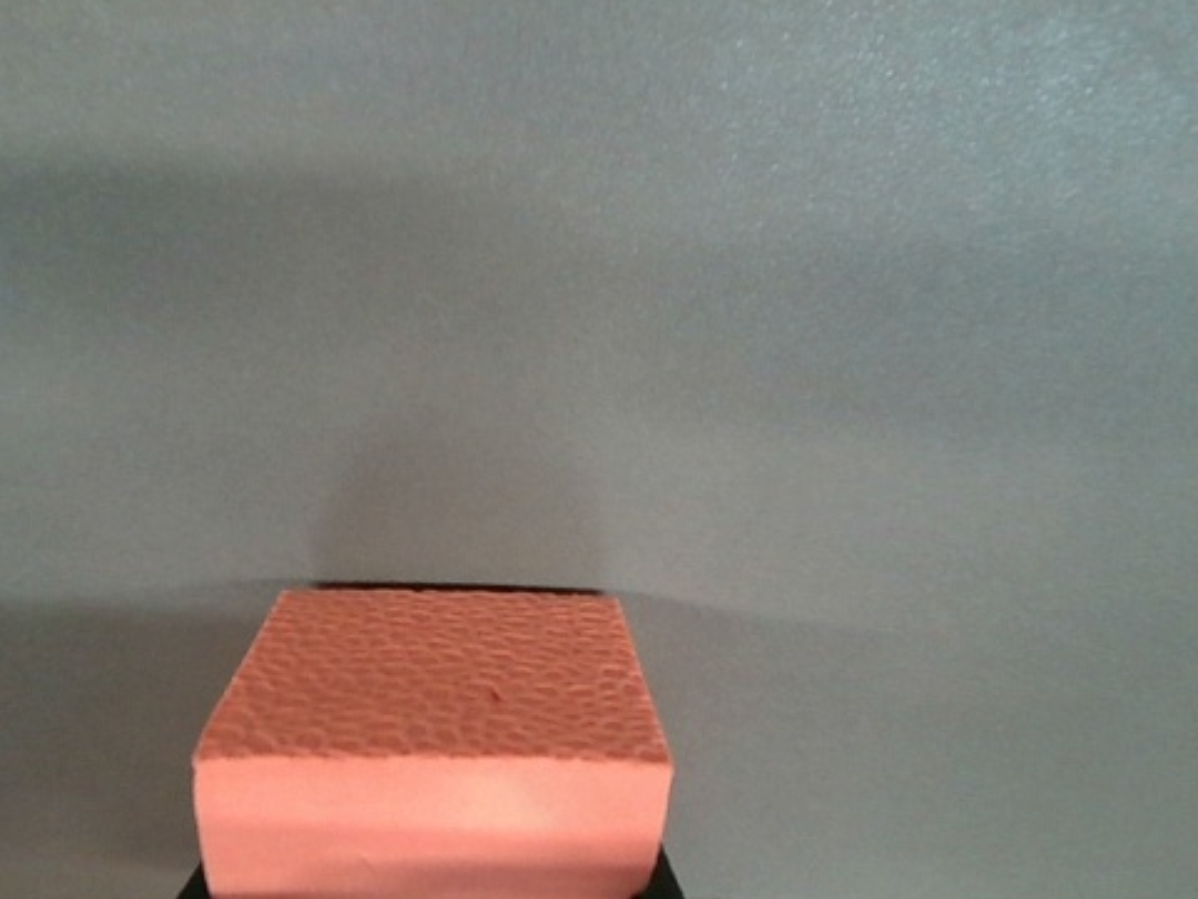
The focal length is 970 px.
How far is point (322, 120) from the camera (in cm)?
15.2
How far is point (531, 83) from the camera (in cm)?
15.0
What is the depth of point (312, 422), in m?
0.168
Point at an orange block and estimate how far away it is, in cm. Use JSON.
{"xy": [434, 768], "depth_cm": 12.2}
